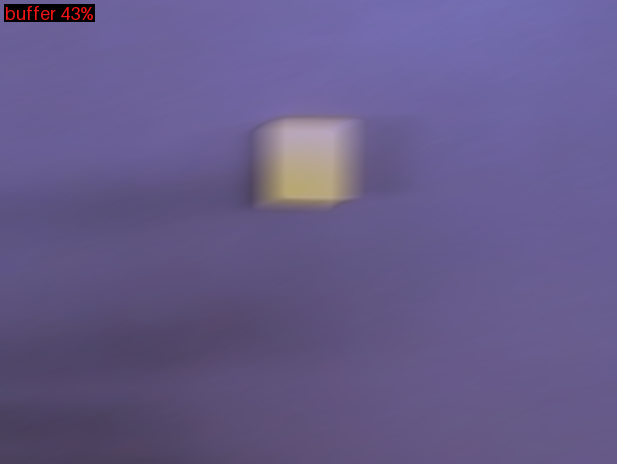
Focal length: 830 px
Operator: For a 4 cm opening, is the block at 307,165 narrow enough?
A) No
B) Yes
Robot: A) No
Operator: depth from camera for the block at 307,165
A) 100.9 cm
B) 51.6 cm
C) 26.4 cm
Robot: B) 51.6 cm
